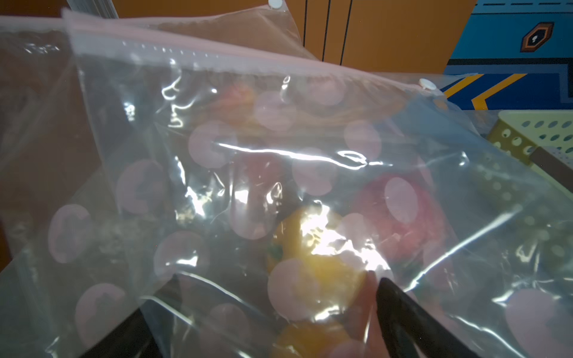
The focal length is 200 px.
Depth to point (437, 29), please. The distance between the lens and point (437, 29) is 0.348 metres.
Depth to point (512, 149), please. The distance between the lens and point (512, 149) is 0.211 metres.
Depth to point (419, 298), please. The distance between the lens and point (419, 298) is 0.135 metres.
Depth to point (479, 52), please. The distance between the lens and point (479, 52) is 0.372 metres.
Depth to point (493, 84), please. The distance between the lens and point (493, 84) is 0.408 metres.
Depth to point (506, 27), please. The distance between the lens and point (506, 27) is 0.347 metres.
